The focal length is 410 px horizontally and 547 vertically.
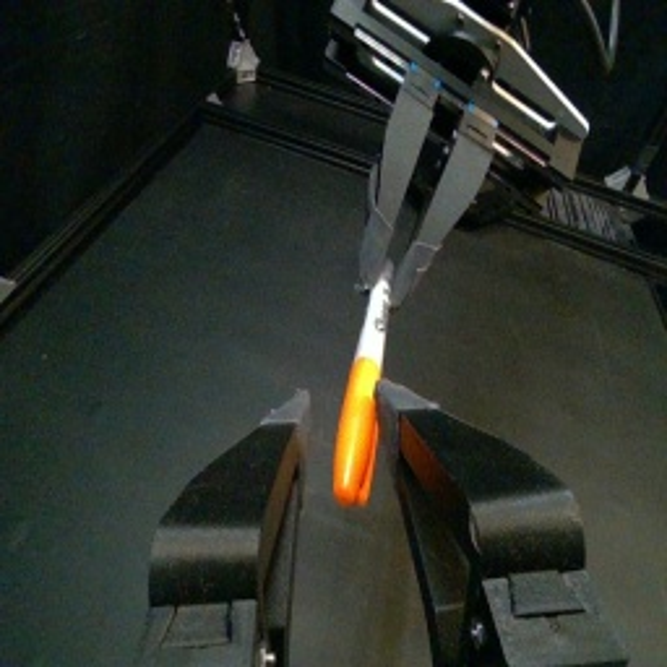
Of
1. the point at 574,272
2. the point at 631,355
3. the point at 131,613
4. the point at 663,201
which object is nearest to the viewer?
the point at 131,613

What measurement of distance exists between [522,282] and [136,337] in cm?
49.0

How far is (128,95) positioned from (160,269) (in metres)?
0.21

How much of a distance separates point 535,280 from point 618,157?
13.06 inches

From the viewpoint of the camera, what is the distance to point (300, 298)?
1.586 feet

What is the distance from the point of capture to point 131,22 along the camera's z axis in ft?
1.70

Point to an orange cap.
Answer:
[358, 439]

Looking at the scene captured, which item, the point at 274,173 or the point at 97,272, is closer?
the point at 97,272

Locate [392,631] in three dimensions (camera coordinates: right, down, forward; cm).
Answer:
(4.4, 16.4, 30.2)

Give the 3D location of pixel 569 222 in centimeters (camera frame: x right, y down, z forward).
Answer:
(39.8, -14.6, 68.1)

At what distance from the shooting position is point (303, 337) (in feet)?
1.48

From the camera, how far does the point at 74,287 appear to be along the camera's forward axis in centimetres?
44.3

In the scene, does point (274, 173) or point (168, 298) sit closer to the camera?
point (168, 298)

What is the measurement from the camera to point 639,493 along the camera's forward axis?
0.40m

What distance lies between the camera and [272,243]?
1.745 ft

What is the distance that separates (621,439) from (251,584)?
497 mm

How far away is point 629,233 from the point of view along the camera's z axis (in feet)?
2.29

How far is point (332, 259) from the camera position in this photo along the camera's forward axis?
0.53 metres
